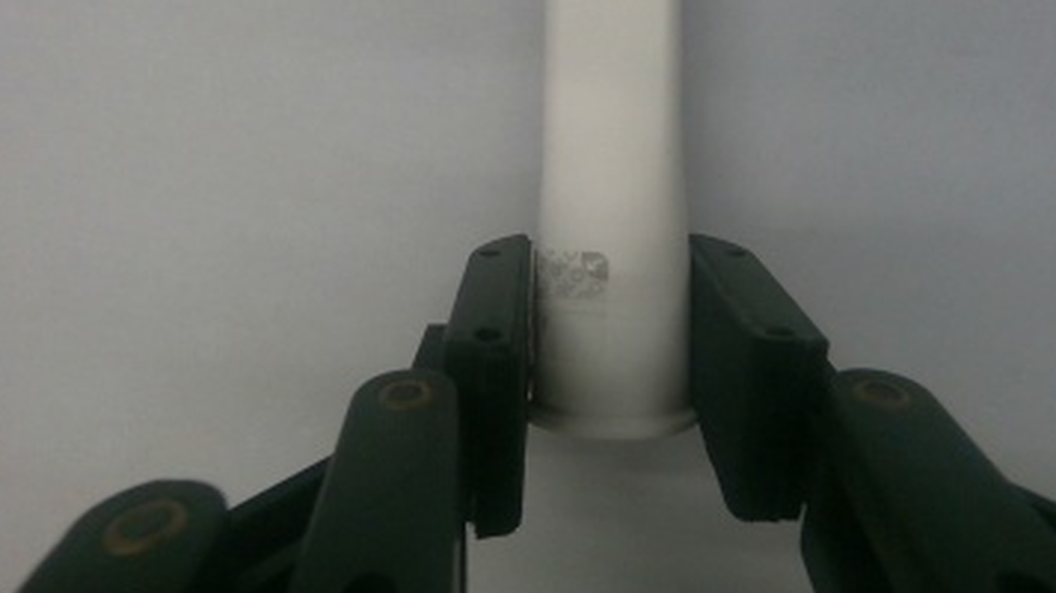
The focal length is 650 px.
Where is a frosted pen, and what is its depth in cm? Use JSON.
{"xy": [612, 247], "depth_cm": 7.6}
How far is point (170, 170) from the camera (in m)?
0.123
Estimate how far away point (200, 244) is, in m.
0.123
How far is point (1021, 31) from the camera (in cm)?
10.1
